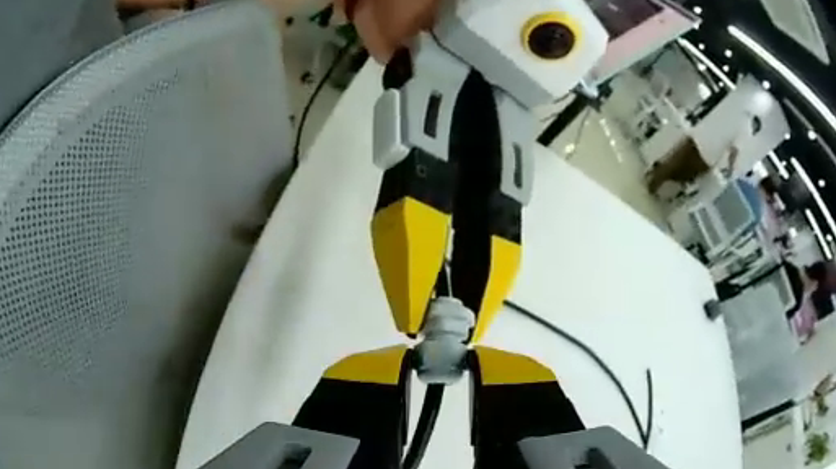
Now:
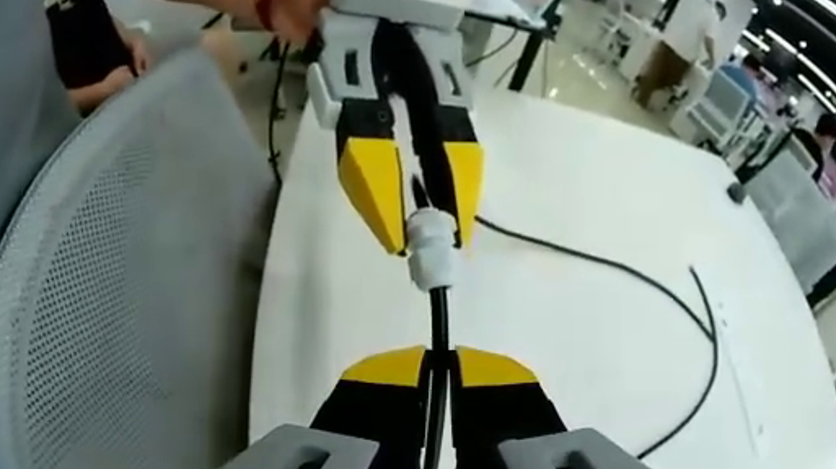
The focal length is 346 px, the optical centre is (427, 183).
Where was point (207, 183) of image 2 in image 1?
[226, 144]
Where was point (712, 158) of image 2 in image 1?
[699, 267]
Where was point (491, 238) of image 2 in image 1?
hidden
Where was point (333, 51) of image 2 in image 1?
[419, 86]
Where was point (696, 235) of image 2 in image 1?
[663, 339]
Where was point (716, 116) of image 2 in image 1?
[716, 225]
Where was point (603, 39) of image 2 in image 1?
[636, 116]
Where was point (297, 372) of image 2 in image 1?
[257, 361]
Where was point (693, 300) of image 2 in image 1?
[640, 401]
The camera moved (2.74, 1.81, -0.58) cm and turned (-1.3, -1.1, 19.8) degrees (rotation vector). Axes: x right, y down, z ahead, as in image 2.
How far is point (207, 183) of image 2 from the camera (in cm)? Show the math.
In image 1: (226, 144)
Lens distortion: too large to triangulate
Depth by eye ~ 24.1 cm
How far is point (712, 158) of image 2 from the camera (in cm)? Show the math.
In image 1: (699, 267)
Lens distortion: too large to triangulate
Depth by eye ~ 81.1 cm
